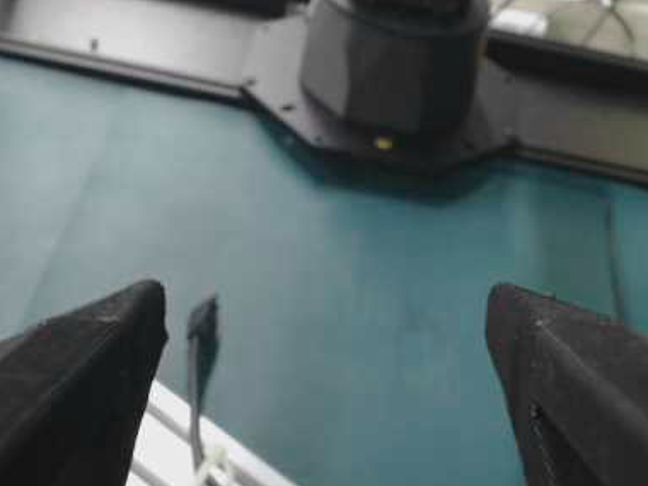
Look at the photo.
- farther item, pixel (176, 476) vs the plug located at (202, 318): The plug located at (202, 318)
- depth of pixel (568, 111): 0.868 m
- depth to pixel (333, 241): 0.687 m
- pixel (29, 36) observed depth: 0.822 m
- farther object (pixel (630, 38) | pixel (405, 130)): Pixel (630, 38)
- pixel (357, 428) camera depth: 0.571 m
